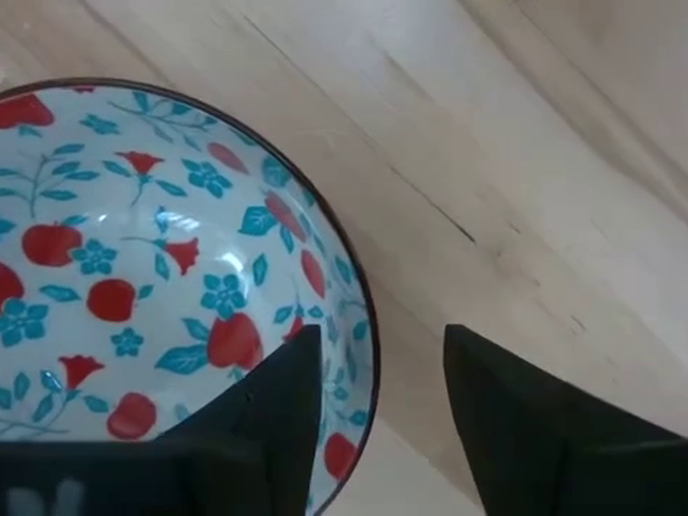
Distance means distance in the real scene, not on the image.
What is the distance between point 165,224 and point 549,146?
0.12 metres

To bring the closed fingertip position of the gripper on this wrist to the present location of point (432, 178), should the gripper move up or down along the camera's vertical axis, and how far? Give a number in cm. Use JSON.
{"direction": "up", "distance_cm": 4.4}

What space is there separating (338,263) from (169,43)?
0.313 ft

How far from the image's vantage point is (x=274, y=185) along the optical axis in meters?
0.10

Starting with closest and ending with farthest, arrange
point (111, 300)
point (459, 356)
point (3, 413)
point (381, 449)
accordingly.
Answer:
point (459, 356) < point (3, 413) < point (111, 300) < point (381, 449)

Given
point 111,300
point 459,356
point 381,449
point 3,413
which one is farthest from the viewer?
point 381,449

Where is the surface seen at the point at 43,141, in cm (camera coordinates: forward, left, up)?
(10.4, 6.8, 2.7)

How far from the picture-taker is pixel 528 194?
14.7 centimetres

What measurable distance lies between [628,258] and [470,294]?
0.05m

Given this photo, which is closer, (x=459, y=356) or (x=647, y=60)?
(x=459, y=356)

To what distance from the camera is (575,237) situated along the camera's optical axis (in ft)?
0.49

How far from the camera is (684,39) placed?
5.38 inches

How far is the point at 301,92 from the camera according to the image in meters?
0.14

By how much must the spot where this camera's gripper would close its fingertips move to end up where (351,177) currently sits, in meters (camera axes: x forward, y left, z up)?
(0.039, 0.007, 0.045)

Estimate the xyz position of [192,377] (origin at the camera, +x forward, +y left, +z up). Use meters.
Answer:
(0.151, 0.050, -0.039)

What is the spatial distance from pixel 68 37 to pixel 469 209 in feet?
0.45

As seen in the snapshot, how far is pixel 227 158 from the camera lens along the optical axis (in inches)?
4.21

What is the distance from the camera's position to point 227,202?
0.13 meters

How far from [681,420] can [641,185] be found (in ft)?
0.28

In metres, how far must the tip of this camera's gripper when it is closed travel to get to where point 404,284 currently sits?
0.05

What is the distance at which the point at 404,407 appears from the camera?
0.535 feet

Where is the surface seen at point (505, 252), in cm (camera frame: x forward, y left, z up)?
(15.1, -5.2, 0.2)

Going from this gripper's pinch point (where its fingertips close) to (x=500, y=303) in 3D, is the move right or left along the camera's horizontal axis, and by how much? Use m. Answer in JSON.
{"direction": "right", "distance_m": 0.043}

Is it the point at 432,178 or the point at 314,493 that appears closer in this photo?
the point at 314,493

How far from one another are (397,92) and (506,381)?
0.324 feet

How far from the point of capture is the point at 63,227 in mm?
133

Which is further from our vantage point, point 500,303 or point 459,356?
point 500,303
